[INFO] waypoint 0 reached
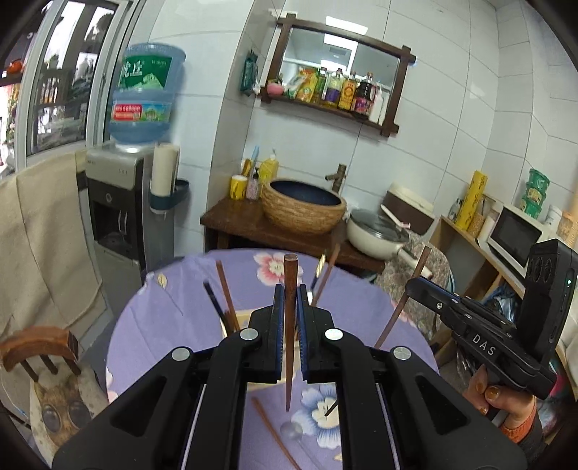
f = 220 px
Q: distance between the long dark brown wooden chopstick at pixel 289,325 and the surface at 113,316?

My estimate is 1.358 m.

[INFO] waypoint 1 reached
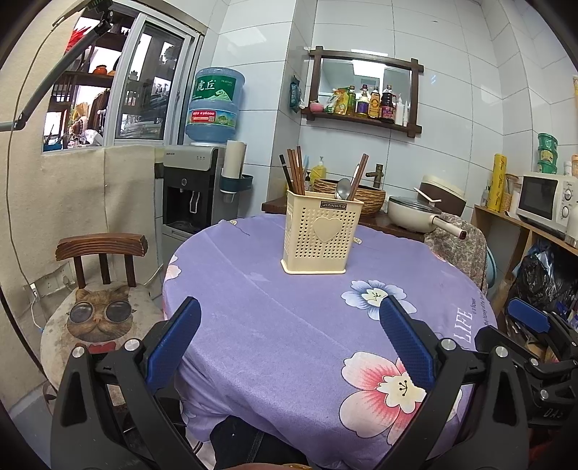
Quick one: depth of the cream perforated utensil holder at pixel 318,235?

It's about 0.413 m away.

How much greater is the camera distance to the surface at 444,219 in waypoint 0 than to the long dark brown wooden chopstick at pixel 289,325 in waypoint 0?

Estimated 1.046 m.

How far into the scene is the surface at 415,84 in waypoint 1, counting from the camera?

Somewhere near 1.016 m.

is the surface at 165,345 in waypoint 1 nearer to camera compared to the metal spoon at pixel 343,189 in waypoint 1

yep

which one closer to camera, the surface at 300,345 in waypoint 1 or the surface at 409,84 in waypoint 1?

The surface at 300,345 in waypoint 1, it seems.

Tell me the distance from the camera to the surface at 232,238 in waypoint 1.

I'd estimate 0.555 m.

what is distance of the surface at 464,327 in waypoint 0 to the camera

It's roughly 0.109 m from the lens.

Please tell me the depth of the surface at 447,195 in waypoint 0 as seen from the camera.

1.138 m.

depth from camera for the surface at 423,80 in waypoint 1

About 1.005 m from the camera.

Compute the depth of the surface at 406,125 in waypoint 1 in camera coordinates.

Roughly 1.095 m.

